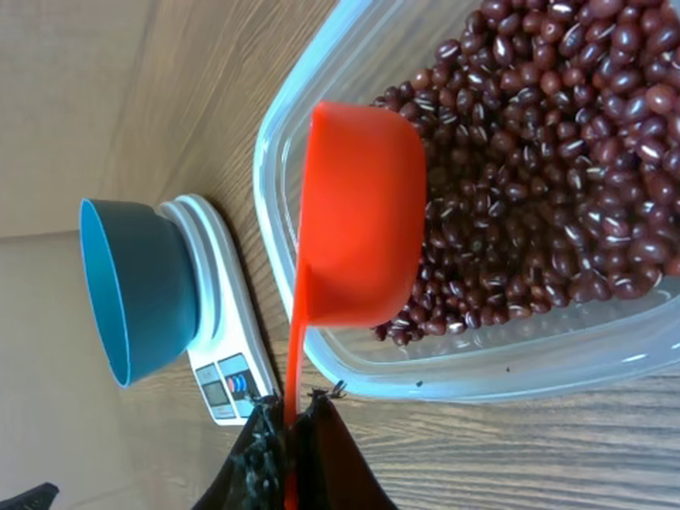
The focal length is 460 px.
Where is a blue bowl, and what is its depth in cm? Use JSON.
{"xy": [143, 295], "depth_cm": 34.0}
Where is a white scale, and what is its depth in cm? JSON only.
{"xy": [228, 354], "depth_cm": 39.7}
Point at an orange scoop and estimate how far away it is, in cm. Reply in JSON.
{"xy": [363, 184], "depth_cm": 9.9}
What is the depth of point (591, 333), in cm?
9.7
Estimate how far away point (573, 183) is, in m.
0.134
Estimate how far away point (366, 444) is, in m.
0.288
